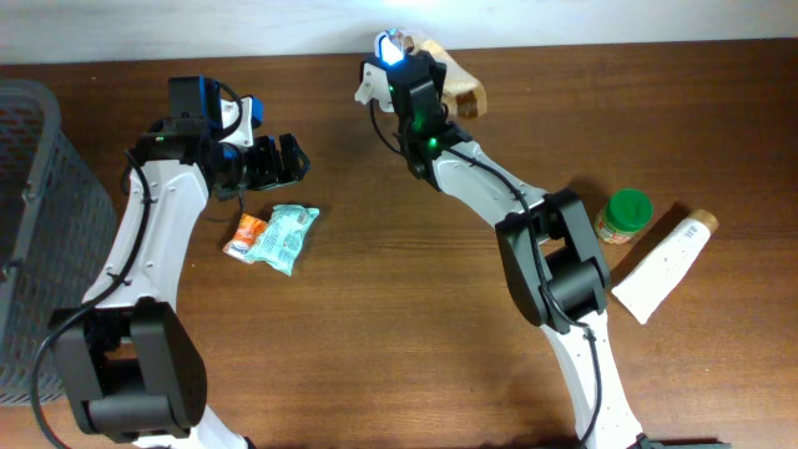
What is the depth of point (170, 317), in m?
0.45
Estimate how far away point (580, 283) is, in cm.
58.9
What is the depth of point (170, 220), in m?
0.53
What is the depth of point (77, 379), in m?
0.45
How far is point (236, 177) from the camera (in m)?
0.72
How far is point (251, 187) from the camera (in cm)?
76.7
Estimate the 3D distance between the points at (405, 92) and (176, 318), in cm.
41.7
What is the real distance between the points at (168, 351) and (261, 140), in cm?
37.7
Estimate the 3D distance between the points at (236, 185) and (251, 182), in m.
0.03
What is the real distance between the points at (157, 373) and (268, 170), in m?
0.36
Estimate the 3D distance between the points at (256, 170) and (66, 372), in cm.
36.5
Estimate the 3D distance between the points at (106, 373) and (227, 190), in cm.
34.8
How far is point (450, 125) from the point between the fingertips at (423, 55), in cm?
20.6
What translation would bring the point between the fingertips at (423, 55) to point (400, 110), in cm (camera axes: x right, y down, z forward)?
-3.8, 12.4, -16.7
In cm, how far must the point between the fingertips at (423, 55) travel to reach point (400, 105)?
21.4
